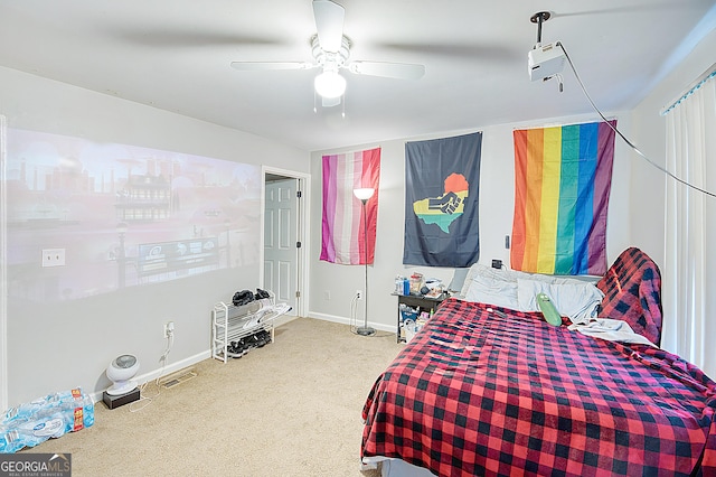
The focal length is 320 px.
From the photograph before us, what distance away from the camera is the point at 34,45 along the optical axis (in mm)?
1798

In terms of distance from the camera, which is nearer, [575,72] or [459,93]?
[575,72]

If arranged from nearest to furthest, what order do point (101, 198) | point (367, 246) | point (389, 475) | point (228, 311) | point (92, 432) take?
point (389, 475) → point (92, 432) → point (101, 198) → point (228, 311) → point (367, 246)

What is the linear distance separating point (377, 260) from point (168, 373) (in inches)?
98.8

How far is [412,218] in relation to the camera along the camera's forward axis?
12.4ft

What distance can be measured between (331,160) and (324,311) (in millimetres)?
2111

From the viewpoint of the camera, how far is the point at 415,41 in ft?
5.78

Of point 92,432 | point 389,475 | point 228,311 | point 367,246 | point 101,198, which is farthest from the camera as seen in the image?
point 367,246

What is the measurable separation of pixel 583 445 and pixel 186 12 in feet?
8.22

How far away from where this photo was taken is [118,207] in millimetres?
2570

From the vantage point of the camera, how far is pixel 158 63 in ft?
6.61

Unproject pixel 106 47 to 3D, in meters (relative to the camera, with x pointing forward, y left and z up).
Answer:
(1.83, 1.46, 1.11)

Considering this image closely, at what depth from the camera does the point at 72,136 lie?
2.32 m

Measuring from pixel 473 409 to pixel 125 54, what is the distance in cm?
268

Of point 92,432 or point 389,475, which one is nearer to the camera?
point 389,475

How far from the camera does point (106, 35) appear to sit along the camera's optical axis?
1713mm

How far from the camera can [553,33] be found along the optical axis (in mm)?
1689

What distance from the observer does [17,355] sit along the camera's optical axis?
2.10 m

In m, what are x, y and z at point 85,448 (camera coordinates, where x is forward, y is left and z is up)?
(1.92, 1.65, -1.27)

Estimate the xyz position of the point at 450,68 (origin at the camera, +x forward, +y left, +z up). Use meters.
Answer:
(2.06, -0.60, 1.11)

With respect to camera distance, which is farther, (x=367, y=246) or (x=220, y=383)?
(x=367, y=246)

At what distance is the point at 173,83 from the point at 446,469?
113 inches

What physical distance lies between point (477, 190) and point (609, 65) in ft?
5.09
